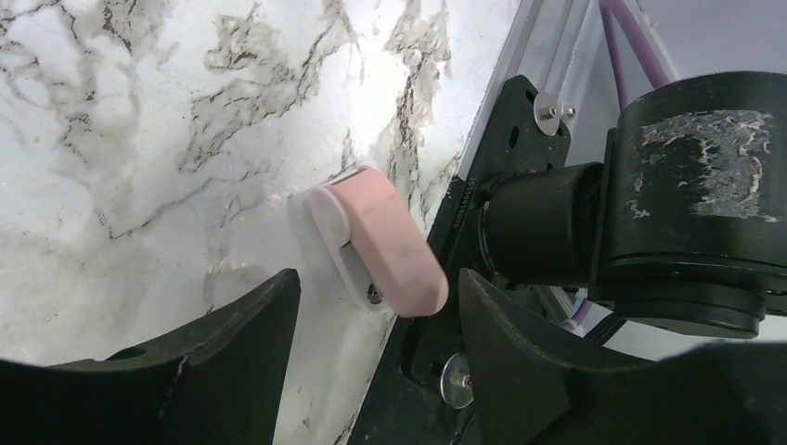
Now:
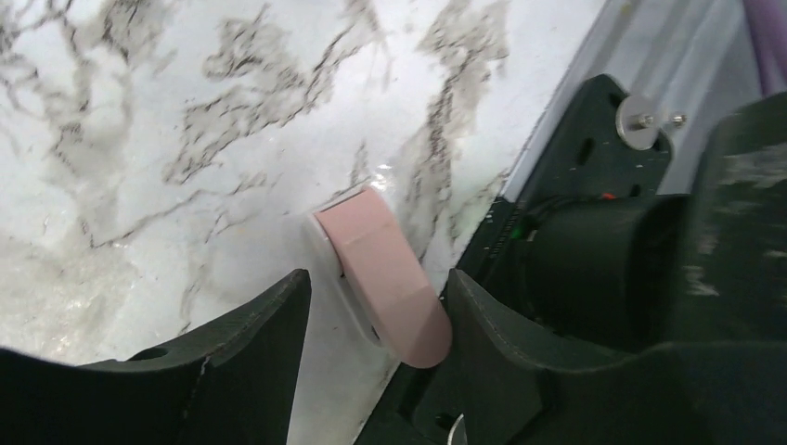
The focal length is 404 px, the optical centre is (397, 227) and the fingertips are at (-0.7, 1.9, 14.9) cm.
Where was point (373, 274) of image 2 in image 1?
[383, 237]
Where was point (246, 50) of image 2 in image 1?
[242, 45]
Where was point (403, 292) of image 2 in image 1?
[409, 252]
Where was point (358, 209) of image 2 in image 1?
[366, 181]
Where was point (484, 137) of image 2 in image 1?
[440, 126]
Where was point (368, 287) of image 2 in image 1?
[385, 251]
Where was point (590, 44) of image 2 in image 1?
[506, 51]
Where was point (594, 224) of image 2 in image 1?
[538, 190]
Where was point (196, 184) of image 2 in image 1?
[207, 171]
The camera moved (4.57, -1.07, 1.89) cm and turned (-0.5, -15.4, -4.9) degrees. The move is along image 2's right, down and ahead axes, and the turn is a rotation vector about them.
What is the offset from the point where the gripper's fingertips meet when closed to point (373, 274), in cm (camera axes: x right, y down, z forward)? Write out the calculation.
In image 1: (383, 237)
Lens distortion: small
With the camera's turn undone = (383, 237) rotated by (0.5, 15.4, 4.9) degrees = (493, 237)
Parallax in x = 493 - 373 = 120 px
Pixels from centre = 493 - 397 = 96 px
Depth = (focal length · move right - pixels from centre · move ahead) / parallax = (404 · 4.57 - 96 · 1.89) / 120 = (1846.28 - 181.44) / 120 = 1664.84 / 120 = 13.9 cm
Right of the camera = (x - centre x) · depth / focal length = (373 - 397) · 13.9 / 404 = -0.8 cm
Down from the camera = (y - centre y) · depth / focal length = (274 - 227) · 13.9 / 404 = 1.6 cm
Offset = (right, down, depth) - fingertips = (-0.8, 1.6, 13.9) - (-0.7, 1.9, 14.9) = (-0.1, -0.3, -1.0) cm
Between the fingers? yes
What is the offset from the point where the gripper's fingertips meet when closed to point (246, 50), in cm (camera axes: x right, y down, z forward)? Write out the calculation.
In image 1: (242, 45)
Lens distortion: small
With the camera's turn undone = (242, 45) rotated by (0.5, 15.4, 4.9) degrees = (372, 44)
Parallax in x = 372 - 246 = 126 px
Pixels from centre = 372 - 397 = -25 px
Depth = (focal length · move right - pixels from centre · move ahead) / parallax = (404 · 4.57 - (-25) · 1.89) / 126 = (1846.28 - (-47.25)) / 126 = 1893.53 / 126 = 15.0 cm
Right of the camera = (x - centre x) · depth / focal length = (246 - 397) · 15.0 / 404 = -5.6 cm
Down from the camera = (y - centre y) · depth / focal length = (50 - 227) · 15.0 / 404 = -6.6 cm
Offset = (right, down, depth) - fingertips = (-5.6, -6.6, 15.0) - (-0.7, 1.9, 14.9) = (-4.9, -8.5, 0.1) cm
Between the fingers? no
